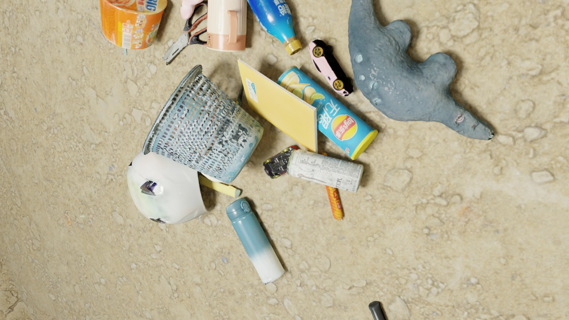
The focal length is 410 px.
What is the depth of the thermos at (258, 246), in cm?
102.8
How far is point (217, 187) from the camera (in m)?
1.066
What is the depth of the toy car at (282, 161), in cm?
91.7
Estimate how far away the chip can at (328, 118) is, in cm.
79.3
